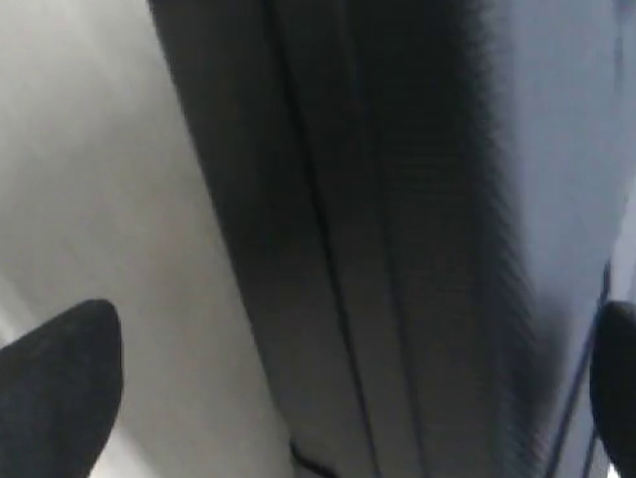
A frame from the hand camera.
I want the one farther from the camera, the spot at pixel 81,103 or the spot at pixel 48,464. the spot at pixel 81,103
For the spot at pixel 179,383 and the spot at pixel 289,3, which is farther from the camera? the spot at pixel 179,383
What's the distance from my viewpoint to the spot at pixel 413,242 in inches? ~3.1 inches
what is distance of the spot at pixel 572,455 to the camera
Use inches. ~4.5 inches
How far away does the spot at pixel 351,5 sit from the point where this was shot in inches? ~2.6 inches
